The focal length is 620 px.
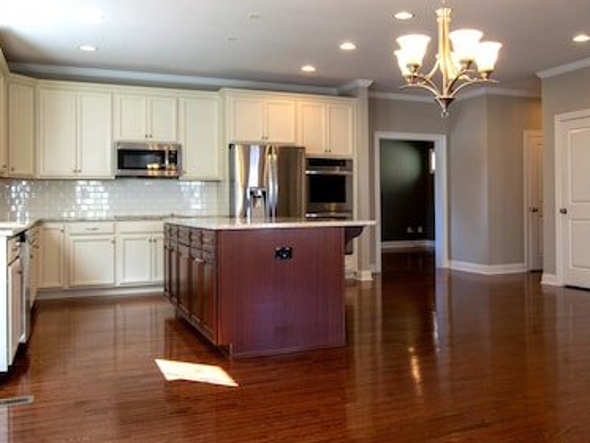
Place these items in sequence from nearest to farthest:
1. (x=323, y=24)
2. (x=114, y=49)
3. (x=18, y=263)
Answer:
(x=18, y=263), (x=323, y=24), (x=114, y=49)

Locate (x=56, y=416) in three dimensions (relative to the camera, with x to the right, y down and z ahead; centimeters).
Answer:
(-113, 93, 316)

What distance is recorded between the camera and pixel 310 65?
7026mm

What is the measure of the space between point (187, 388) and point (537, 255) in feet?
21.2

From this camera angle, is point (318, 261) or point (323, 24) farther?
point (323, 24)

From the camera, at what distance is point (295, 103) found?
7715 millimetres

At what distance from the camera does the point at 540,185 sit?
8526 millimetres

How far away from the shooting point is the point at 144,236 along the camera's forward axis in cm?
714

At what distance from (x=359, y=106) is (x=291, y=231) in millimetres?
4114

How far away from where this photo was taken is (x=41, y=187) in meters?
7.23

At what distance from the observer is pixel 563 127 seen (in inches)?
270

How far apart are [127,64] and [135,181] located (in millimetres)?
1356

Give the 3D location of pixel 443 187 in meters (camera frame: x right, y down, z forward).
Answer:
(2.23, -0.51, 9.02)

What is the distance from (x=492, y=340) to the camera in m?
4.37

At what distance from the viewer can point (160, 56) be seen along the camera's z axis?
6.72m

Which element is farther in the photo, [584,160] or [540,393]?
[584,160]

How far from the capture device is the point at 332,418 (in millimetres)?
2947

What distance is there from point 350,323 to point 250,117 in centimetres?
328

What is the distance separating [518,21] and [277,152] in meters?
3.27

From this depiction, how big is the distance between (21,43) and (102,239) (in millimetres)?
2116

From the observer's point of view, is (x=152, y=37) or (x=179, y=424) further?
(x=152, y=37)

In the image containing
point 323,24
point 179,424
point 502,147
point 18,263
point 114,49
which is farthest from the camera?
point 502,147

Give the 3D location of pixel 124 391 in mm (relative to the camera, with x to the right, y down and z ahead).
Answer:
(-910, 918, 3530)
